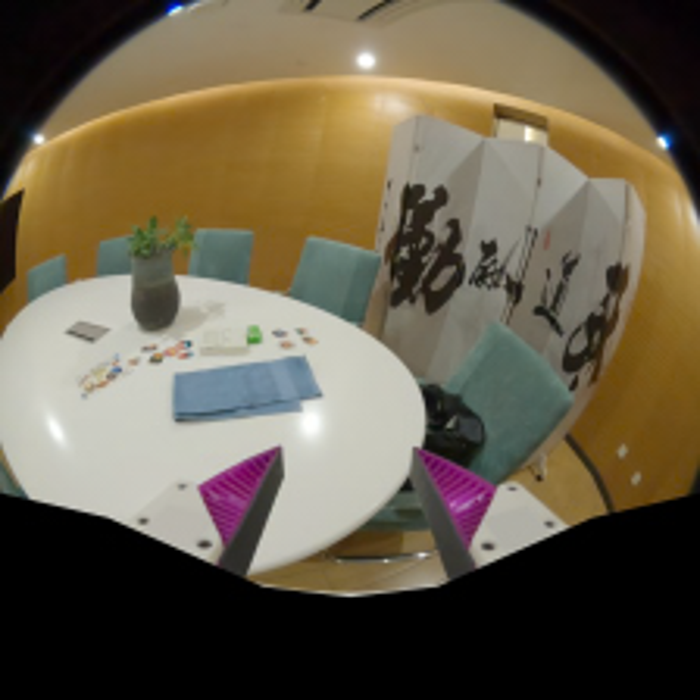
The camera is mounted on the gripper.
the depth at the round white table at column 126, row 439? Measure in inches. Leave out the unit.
16.5
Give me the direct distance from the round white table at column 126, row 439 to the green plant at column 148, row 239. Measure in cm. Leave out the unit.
60.7
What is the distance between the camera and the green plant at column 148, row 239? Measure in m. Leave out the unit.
0.632
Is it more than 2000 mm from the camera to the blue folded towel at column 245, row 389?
no
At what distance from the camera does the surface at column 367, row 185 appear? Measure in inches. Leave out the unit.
91.1
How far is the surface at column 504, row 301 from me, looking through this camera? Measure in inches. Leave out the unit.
51.6
